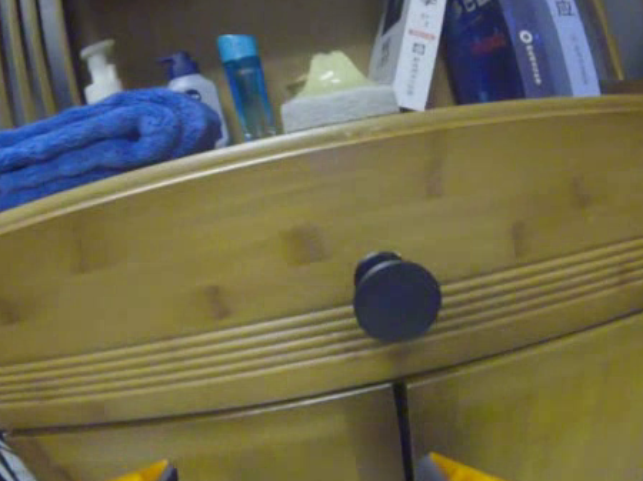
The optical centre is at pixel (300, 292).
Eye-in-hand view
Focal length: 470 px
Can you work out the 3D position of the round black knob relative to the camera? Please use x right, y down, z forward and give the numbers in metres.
[0.043, 0.002, 0.201]
